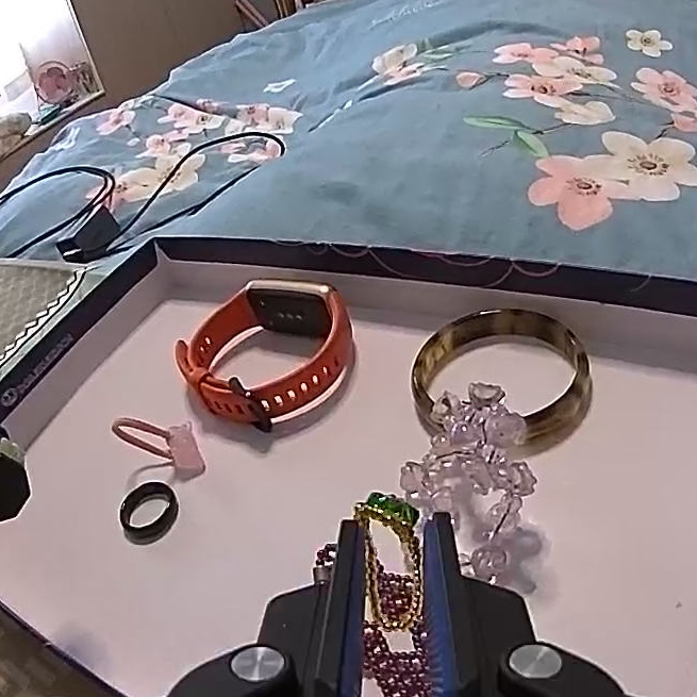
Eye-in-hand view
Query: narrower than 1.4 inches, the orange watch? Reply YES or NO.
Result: NO
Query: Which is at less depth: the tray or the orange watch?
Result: The tray is in front.
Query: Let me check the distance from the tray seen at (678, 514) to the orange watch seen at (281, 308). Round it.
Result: That's roughly 7 inches.
